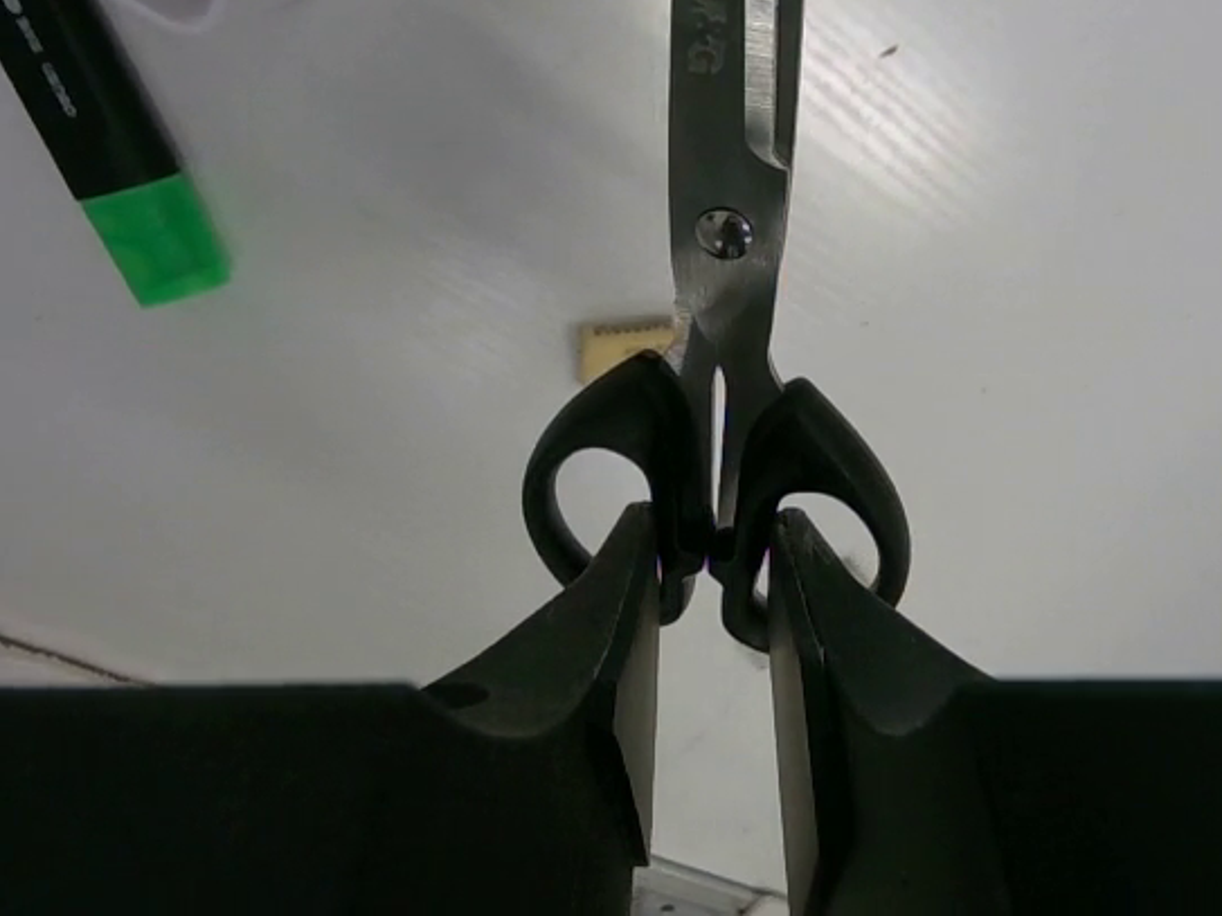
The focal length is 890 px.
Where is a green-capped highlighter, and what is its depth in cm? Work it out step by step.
Position in the image: (64, 59)
Edge pixels: (45, 144), (143, 90)
Size in pixels = sqrt((143 - 45)^2 + (144 - 90)^2) = 112 px
Physical size: about 2.7 cm
Distance = focal length * physical size / size in pixels = 890 * 2.7 / 112 = 21.5 cm
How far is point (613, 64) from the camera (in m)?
0.245
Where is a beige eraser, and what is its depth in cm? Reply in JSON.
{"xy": [608, 343], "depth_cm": 27.4}
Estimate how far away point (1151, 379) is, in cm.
32.1
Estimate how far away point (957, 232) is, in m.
0.283
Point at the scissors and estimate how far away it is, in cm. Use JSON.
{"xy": [649, 410], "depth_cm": 12.7}
